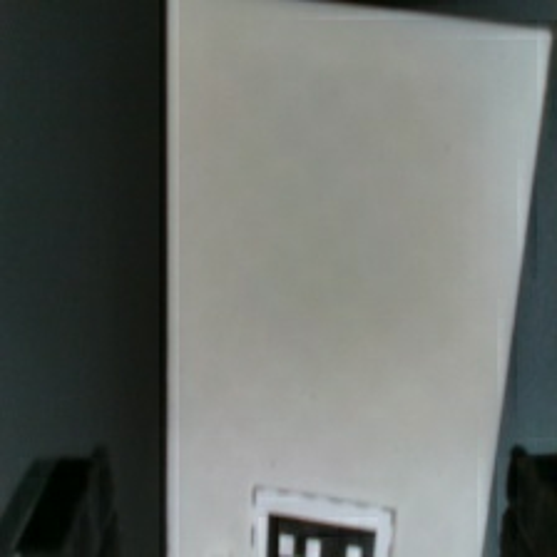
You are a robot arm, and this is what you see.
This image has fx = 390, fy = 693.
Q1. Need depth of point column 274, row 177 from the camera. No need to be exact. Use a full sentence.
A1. Looking through the camera, point column 274, row 177 is about 0.07 metres away.

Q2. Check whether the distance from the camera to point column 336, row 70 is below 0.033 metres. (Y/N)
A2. N.

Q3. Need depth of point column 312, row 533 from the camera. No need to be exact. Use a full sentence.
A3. The distance between the lens and point column 312, row 533 is 0.08 metres.

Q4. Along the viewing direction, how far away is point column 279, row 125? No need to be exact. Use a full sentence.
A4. From where the picture was taken, point column 279, row 125 is about 0.07 metres away.

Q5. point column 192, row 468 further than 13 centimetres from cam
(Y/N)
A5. N.

